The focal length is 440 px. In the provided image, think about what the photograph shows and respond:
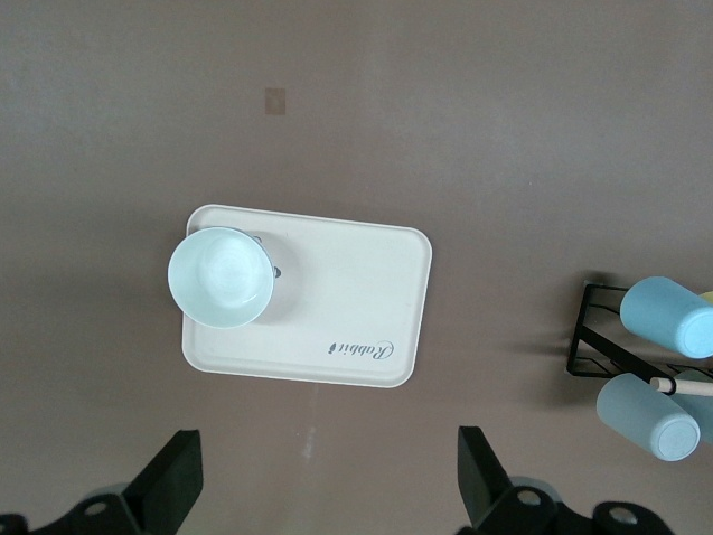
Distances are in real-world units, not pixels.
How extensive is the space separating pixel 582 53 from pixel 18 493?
0.944m

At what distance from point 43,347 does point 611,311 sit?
761 mm

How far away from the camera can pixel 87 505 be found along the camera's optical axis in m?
0.103

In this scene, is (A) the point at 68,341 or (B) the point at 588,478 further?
(B) the point at 588,478

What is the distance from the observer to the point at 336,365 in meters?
0.586

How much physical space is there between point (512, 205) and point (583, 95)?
157 millimetres

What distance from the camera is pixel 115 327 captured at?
0.561 metres

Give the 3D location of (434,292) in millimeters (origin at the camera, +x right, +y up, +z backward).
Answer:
(104, -34, -575)

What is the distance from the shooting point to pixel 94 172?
52.1 centimetres

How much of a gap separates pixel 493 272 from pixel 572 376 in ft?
0.655

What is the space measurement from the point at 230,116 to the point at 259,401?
371mm

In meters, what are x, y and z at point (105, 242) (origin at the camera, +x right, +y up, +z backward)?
(-0.312, 0.031, -0.538)

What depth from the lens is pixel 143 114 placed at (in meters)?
0.510

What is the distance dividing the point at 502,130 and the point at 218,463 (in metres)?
0.589

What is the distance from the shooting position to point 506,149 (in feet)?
1.777

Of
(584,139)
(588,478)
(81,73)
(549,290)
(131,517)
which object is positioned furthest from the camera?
(588,478)

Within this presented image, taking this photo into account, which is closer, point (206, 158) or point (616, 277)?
point (206, 158)

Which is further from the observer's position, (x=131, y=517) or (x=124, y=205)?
(x=124, y=205)

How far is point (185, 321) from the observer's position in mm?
561

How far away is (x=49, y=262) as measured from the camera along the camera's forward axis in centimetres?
54.0

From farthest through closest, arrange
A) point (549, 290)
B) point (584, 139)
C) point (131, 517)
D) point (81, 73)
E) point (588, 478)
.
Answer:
point (588, 478) > point (549, 290) > point (584, 139) > point (81, 73) > point (131, 517)

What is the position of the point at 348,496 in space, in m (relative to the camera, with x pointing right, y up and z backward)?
(-0.011, -0.337, -0.631)

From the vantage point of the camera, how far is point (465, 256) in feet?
1.862
